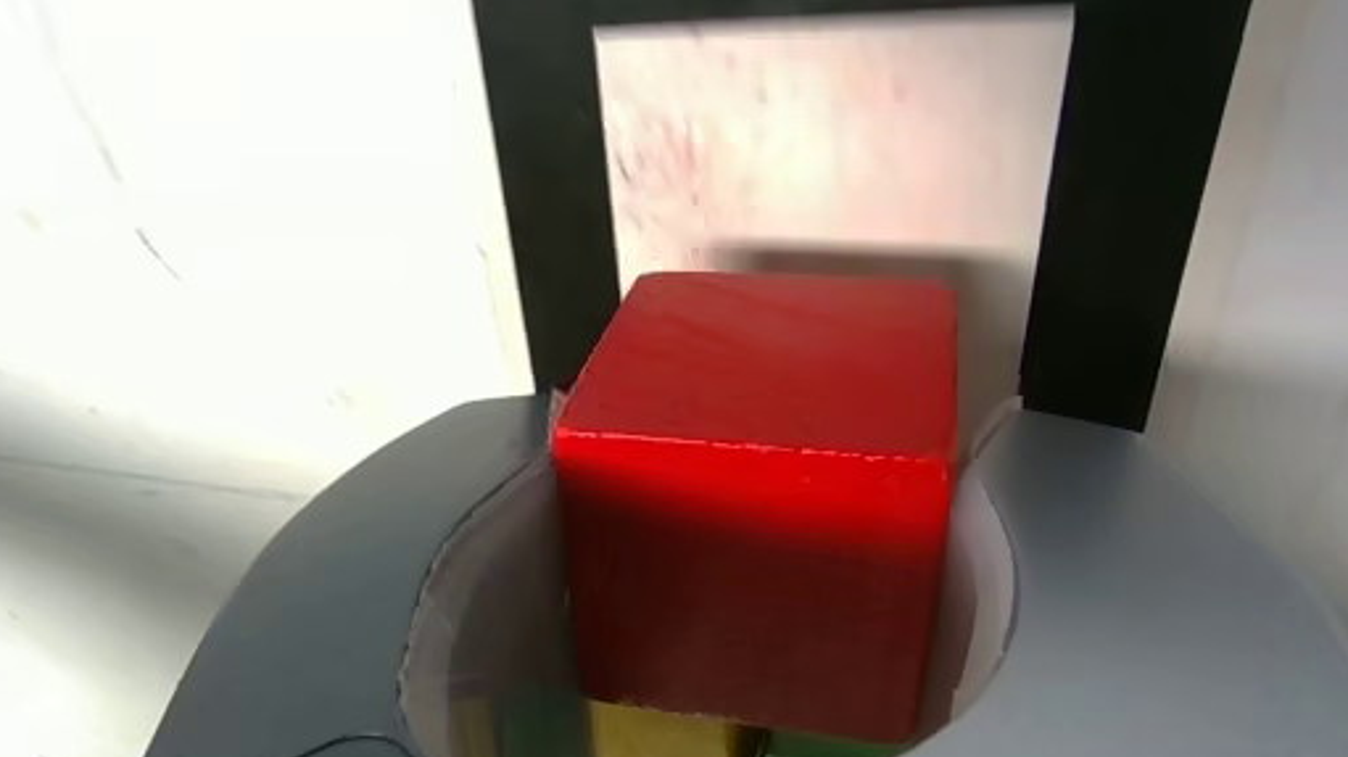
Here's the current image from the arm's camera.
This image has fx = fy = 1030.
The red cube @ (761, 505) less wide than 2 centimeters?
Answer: no
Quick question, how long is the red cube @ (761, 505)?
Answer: 5.5 centimeters
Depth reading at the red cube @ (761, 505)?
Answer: 10.2 centimeters
